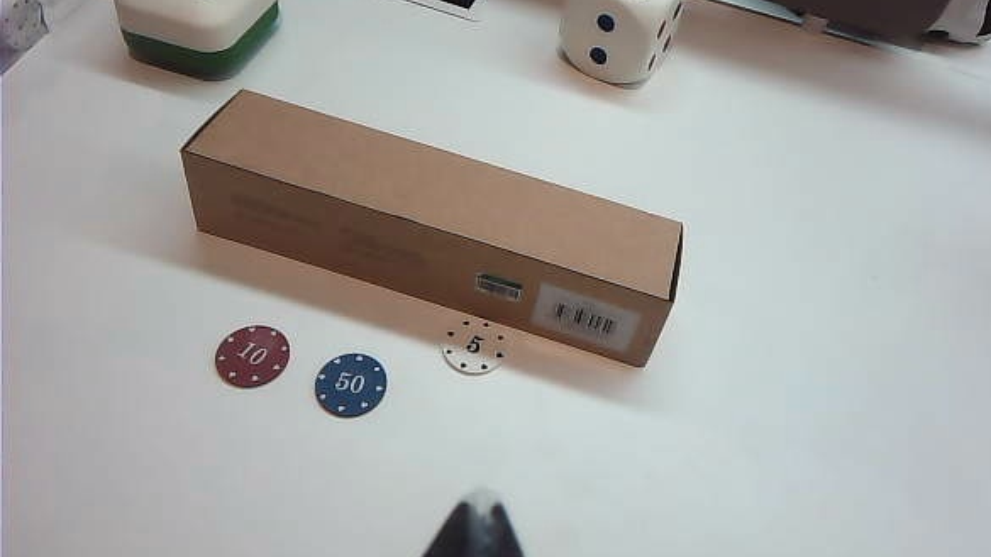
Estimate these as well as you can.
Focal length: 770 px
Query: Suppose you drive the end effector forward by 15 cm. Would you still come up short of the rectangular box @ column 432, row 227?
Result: Yes
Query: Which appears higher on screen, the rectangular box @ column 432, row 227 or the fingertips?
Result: The rectangular box @ column 432, row 227
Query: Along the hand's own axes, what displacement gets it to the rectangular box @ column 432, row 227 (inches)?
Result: Left: 2.5 in / down: 6.1 in / forward: 11.8 in
